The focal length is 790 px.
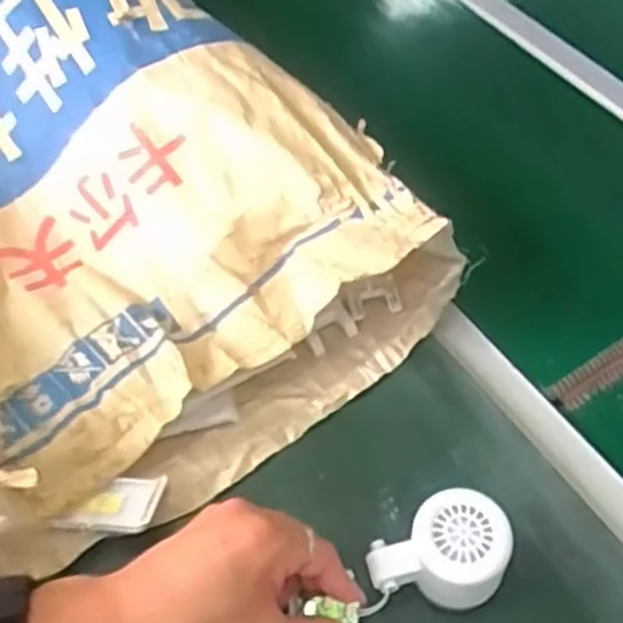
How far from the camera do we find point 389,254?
53.2 cm

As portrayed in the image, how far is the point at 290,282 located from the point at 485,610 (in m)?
0.253

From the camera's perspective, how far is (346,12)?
175.0 cm

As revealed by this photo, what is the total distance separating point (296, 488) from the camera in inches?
20.96

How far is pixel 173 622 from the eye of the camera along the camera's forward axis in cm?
38.2

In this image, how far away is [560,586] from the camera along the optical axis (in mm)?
477

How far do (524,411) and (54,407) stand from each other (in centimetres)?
33.1

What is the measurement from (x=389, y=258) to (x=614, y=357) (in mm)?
209

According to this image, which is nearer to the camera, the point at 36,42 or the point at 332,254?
the point at 332,254

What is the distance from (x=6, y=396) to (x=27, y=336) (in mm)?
46

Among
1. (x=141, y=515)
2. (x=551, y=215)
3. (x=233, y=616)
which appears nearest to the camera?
(x=233, y=616)

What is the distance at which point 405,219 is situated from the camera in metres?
0.521

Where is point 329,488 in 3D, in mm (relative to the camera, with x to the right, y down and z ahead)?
(13, 120, 532)

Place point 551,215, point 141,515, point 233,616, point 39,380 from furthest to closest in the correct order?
point 551,215
point 39,380
point 141,515
point 233,616

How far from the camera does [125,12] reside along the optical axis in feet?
1.967

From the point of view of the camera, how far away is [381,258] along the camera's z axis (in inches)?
21.01

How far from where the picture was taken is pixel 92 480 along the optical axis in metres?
0.524

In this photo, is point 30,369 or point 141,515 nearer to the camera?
point 141,515

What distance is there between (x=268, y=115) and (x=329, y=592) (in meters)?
0.317

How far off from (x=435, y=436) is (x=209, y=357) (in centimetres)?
16.8

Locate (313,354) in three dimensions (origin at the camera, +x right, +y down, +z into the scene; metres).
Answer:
(0.002, 0.033, 0.606)

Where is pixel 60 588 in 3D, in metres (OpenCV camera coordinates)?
(-0.123, 0.137, 0.401)

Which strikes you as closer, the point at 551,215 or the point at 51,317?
the point at 51,317
